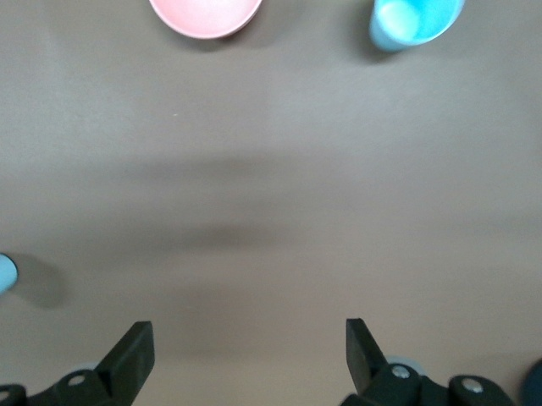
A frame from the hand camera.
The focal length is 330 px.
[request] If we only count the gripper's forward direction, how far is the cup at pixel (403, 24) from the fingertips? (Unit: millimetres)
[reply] Still 236 millimetres.
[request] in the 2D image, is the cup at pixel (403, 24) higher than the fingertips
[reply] Yes.
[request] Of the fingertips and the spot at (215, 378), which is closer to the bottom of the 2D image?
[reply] The spot at (215, 378) is closer to the bottom edge than the fingertips.
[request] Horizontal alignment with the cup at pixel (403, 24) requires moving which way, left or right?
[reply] That's right.
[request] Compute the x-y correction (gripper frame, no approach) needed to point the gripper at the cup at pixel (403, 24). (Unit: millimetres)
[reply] It's 162 millimetres to the right and 240 millimetres up.
